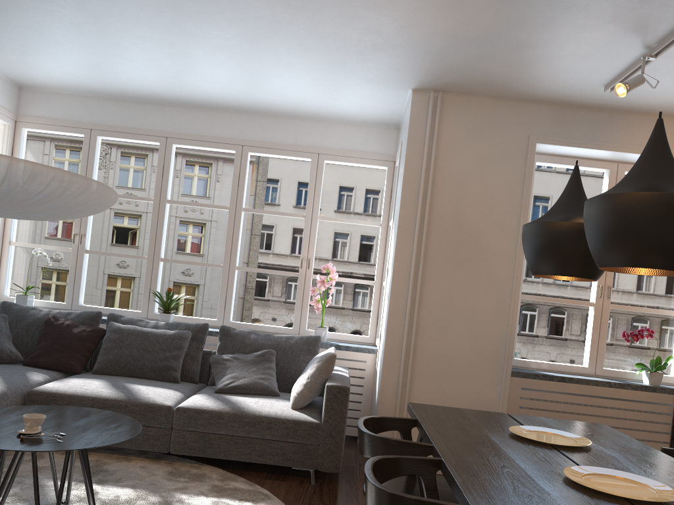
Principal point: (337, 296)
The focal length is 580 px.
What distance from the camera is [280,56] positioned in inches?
155

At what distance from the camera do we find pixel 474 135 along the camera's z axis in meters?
4.27

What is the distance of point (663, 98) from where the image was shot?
3.93 meters

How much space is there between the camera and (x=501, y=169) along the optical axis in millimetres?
4271

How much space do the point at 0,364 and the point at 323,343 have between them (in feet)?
8.05

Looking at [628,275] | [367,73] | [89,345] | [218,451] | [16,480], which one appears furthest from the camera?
[628,275]

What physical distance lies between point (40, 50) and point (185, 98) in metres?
1.17

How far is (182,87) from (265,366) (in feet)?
7.88

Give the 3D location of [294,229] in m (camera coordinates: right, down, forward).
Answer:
(-4.40, -6.96, 60.32)

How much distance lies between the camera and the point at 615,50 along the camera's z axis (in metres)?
3.33

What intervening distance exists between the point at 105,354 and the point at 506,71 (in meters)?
3.47

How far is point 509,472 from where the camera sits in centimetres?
201

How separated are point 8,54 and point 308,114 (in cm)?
238

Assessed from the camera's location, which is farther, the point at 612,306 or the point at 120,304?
the point at 120,304

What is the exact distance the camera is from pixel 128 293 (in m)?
60.6

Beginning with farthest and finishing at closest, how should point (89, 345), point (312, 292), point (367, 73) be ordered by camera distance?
point (312, 292), point (89, 345), point (367, 73)

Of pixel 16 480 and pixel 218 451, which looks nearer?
pixel 16 480

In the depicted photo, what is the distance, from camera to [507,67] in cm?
371

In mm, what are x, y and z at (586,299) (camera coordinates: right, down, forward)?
(20741, 273, 48331)

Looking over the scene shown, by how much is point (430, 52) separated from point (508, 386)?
2.37 m

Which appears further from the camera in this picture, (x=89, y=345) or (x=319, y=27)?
(x=89, y=345)

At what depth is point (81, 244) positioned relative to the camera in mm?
5253

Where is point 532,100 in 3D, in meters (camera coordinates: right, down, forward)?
(1.42, -1.43, 4.23)
